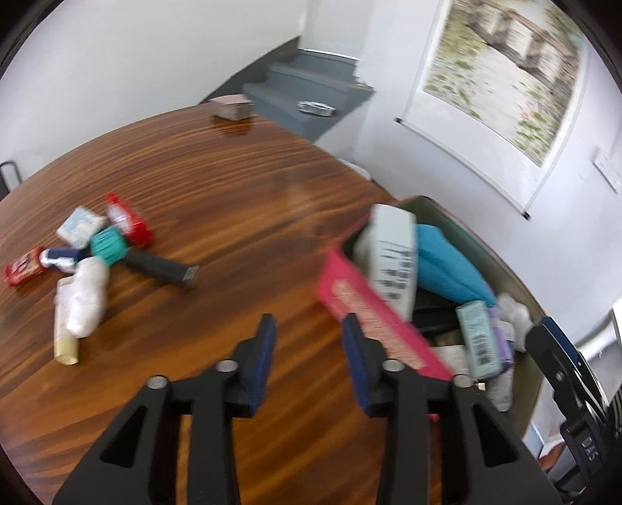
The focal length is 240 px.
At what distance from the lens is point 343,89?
105.4cm

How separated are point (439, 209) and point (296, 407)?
0.263 meters

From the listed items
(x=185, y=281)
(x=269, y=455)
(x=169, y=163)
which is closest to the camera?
(x=269, y=455)

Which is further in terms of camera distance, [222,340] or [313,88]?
[313,88]

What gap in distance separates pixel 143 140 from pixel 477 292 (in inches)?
24.04

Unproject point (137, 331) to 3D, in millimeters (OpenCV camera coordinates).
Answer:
(-146, 62, 162)

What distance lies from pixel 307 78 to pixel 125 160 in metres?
1.360

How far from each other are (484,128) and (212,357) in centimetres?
118.0

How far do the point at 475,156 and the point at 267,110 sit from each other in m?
1.231

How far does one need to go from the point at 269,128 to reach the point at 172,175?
252mm

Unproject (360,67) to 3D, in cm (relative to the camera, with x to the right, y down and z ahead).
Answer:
(32.9, -117.5, 108.4)

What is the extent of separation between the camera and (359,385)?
7.7 centimetres

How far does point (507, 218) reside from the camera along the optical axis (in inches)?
30.43

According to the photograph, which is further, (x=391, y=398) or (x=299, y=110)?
(x=299, y=110)

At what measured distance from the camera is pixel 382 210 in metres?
0.199

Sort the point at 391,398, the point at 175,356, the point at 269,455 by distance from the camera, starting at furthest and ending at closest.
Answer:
the point at 175,356 → the point at 269,455 → the point at 391,398

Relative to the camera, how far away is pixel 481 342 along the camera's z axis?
0.147 meters

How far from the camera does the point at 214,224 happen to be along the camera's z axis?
9.98 inches

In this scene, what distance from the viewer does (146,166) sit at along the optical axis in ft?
1.028

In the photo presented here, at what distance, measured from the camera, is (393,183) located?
4.130 ft

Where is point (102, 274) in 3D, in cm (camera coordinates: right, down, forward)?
(-18.2, 1.3, 15.6)

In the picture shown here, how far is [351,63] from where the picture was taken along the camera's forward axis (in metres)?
1.143

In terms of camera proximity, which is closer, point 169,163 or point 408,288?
point 408,288
